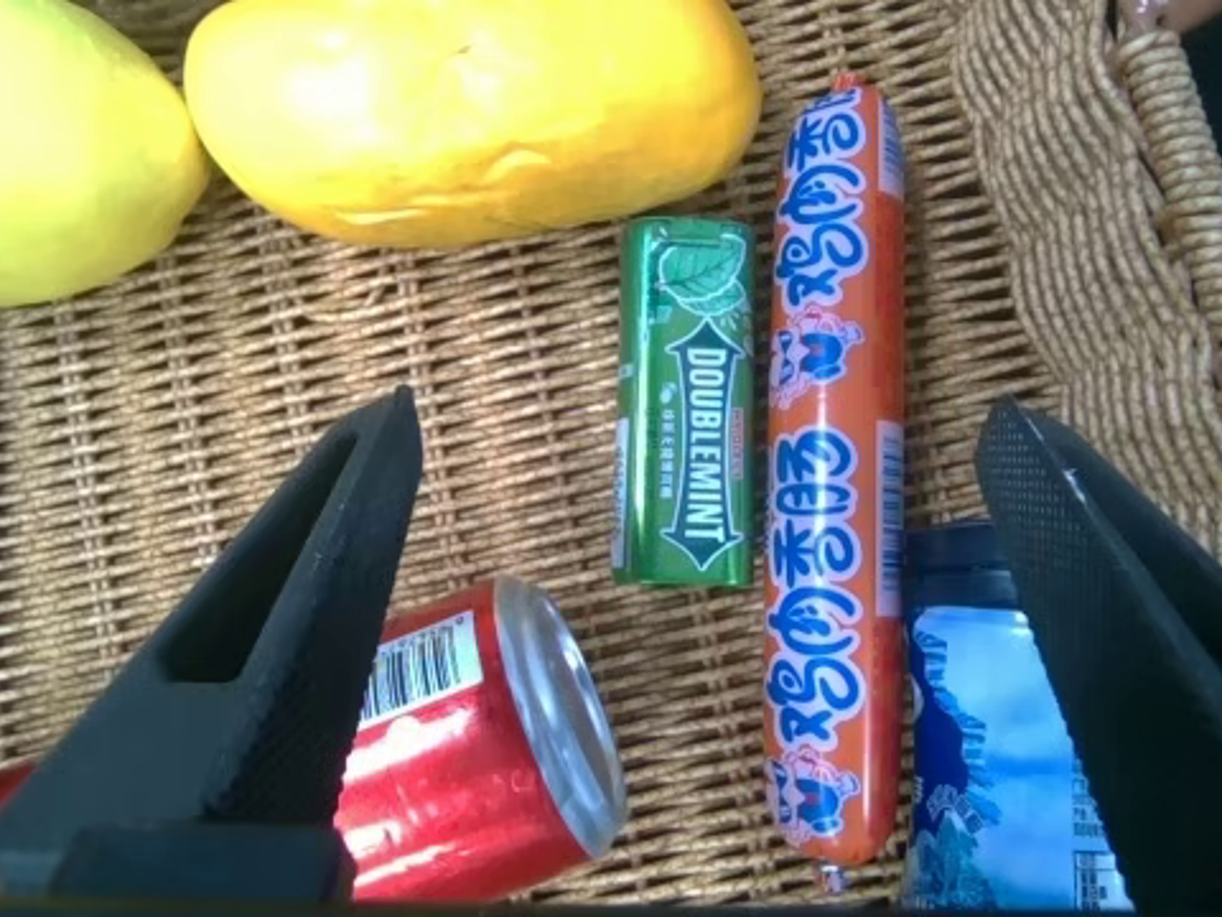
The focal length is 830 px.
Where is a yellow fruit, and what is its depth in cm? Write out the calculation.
Position in the image: (423, 123)
Edge pixels: (197, 122), (754, 122)
Apparent size = 754 - 197 = 557 px
Actual size: about 11.7 cm
Distance = focal length * actual size / apparent size = 830 * 11.7 / 557 = 17.4 cm
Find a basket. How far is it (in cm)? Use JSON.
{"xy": [123, 408], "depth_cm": 20.8}
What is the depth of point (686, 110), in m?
0.166
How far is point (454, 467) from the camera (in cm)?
20.5
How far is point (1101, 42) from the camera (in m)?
0.155
